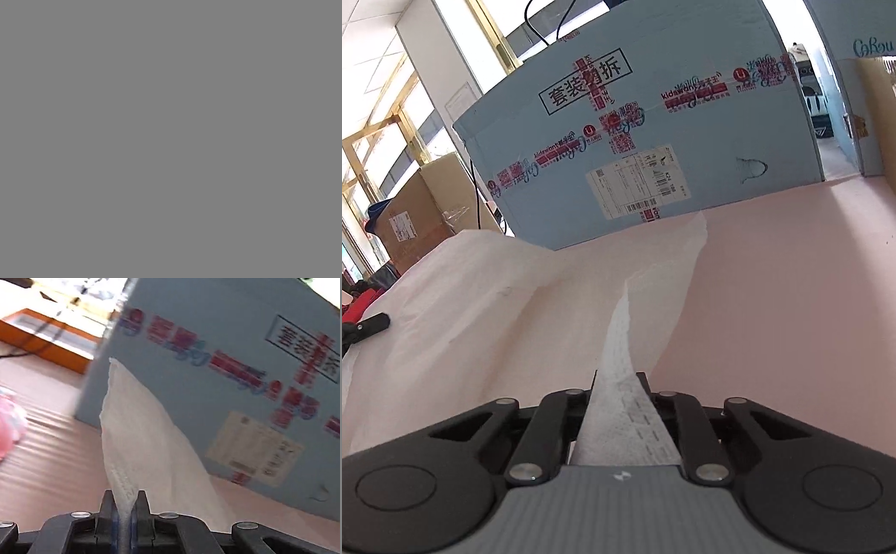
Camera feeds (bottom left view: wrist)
What's the range from the camera to the spot at pixel 3,358? (Unit: centimetres) Round it.
Answer: 49
Tell me if the spot at pixel 248,378 is beyond 20 cm from the camera. Write 1 for yes and 0 for no.
Answer: 1
I want to know how far the spot at pixel 231,387 is from the spot at pixel 308,440. (Unit: centimetres) Round it.
Answer: 14
Where along the depth axis is the spot at pixel 308,440, counting from the camera? (Unit: centimetres) Round it.
Answer: 48
What depth does the camera see the spot at pixel 327,411 at? (Unit: centimetres) Round it.
Answer: 47
